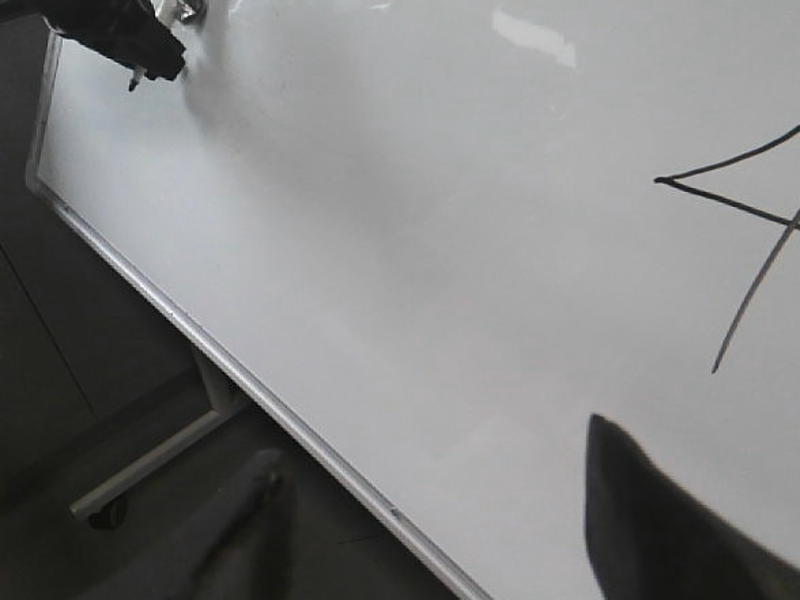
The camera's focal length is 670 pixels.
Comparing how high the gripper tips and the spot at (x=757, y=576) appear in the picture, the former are higher.
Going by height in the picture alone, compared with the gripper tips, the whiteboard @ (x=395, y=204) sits higher.
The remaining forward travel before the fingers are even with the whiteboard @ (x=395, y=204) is 35 cm.
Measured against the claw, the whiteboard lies left.
